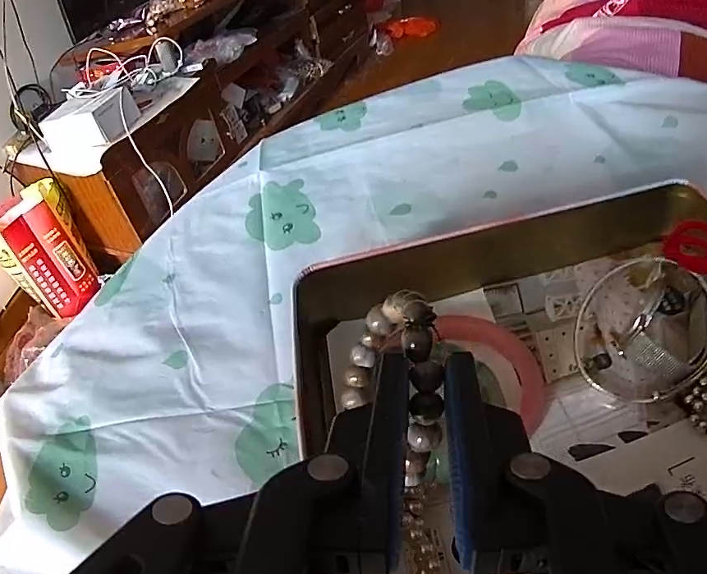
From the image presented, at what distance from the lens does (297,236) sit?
30.3 cm

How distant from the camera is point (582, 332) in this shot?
21.7 cm

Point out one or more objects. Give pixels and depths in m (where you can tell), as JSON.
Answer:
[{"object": "dark beaded bracelet", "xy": [426, 387]}, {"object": "cluttered wooden cabinet", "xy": [219, 75], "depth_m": 1.271}, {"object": "pink-rimmed tin tray", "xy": [498, 218]}, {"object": "pink bangle", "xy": [527, 362]}]

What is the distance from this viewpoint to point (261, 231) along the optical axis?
0.311 metres

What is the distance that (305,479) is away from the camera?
78 mm

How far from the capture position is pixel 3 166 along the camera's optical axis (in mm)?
1141

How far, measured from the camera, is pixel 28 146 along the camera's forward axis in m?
1.125

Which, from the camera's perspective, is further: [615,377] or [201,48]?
[201,48]

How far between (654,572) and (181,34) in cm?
151.6

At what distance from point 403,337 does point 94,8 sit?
59.24 inches

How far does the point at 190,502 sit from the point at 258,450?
147 mm

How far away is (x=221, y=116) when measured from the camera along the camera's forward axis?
134.0 cm

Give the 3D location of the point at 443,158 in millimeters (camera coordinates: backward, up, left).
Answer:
(-328, 86, -60)

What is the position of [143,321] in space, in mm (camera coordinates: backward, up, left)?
(-276, -22, 122)

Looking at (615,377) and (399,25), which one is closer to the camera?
(615,377)

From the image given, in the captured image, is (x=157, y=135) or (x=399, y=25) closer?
(x=157, y=135)

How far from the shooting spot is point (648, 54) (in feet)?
1.541

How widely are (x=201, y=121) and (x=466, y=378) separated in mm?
1321
